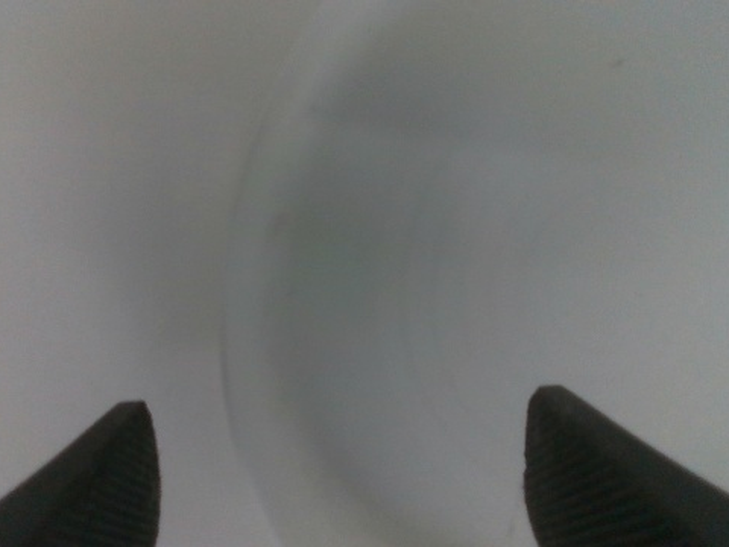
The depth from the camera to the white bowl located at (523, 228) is 15.6 cm.
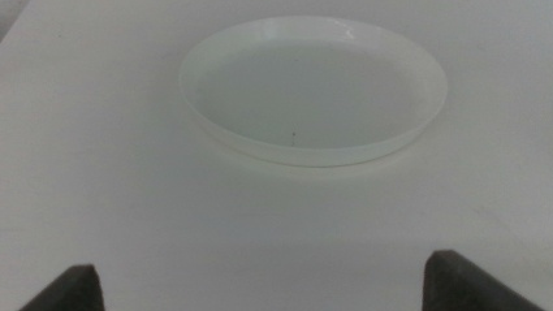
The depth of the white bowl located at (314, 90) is 42.3 cm.
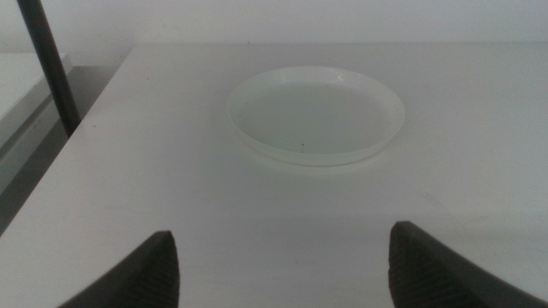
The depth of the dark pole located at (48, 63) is 37.9 cm.
